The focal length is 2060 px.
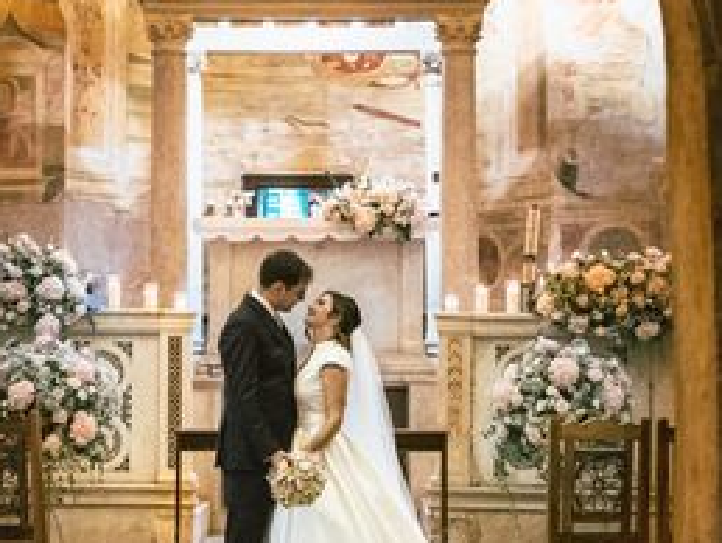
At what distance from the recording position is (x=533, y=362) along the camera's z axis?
11033 mm

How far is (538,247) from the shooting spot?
1754 centimetres

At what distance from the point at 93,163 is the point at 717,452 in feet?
47.1

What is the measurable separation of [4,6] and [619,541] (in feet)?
35.9

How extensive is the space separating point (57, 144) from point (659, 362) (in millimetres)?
7869

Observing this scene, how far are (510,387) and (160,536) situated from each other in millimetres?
3468

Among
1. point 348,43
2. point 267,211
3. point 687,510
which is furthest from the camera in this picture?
point 267,211

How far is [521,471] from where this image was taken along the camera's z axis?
13490 mm

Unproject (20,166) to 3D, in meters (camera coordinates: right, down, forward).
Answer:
(-3.08, -0.95, 18.53)

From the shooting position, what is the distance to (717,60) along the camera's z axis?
5468mm

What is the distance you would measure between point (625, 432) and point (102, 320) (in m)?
5.44

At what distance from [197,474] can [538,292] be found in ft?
9.29

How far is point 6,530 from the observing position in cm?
899

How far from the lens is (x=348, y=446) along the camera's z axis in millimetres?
9725

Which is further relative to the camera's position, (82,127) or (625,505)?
(82,127)

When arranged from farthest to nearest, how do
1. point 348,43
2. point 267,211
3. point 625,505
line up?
1. point 267,211
2. point 348,43
3. point 625,505

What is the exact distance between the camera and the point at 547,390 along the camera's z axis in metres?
10.8

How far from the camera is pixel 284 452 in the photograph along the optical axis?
9613 mm

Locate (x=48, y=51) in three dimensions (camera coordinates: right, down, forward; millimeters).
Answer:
(-2821, -1985, 18477)

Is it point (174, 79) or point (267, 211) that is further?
point (267, 211)

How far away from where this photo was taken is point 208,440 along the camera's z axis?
11.0 meters

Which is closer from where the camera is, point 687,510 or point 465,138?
point 687,510

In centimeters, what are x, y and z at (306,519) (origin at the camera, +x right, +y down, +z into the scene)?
(-25, 114, 954)
